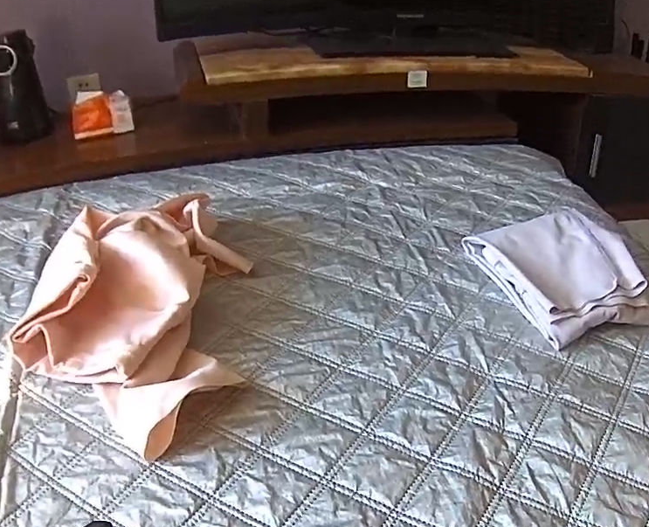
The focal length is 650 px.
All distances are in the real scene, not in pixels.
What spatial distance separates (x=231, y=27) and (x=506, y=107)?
68.3 centimetres

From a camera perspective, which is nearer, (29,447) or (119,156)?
(29,447)

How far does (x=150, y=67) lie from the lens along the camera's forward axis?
60.87 inches

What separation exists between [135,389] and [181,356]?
0.200 ft

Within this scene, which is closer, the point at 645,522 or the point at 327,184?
the point at 645,522

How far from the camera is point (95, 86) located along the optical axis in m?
1.533

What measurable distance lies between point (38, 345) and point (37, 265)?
16.2 cm

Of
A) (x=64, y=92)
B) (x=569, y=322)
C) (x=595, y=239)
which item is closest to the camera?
(x=569, y=322)

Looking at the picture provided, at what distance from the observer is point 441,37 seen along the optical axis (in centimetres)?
140.5

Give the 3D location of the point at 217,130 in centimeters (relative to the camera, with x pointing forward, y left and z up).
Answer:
(130.4, 21.4, 27.4)

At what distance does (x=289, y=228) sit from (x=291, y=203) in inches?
2.33

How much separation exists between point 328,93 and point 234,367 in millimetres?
875

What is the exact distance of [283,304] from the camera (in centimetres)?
56.2

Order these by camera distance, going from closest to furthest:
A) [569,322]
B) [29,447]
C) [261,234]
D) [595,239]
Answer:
[29,447], [569,322], [595,239], [261,234]

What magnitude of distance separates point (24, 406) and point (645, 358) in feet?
1.647

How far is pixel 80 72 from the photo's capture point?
150.9 centimetres

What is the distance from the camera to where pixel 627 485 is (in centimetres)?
38.1

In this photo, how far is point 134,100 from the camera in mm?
1518

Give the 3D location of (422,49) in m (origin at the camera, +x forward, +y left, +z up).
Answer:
(1.339, -0.203, 0.463)

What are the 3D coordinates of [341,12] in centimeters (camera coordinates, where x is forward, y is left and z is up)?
(133.0, -3.2, 54.1)

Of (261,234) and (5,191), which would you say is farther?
(5,191)

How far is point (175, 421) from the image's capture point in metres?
0.412

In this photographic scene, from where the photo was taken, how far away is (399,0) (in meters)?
1.340
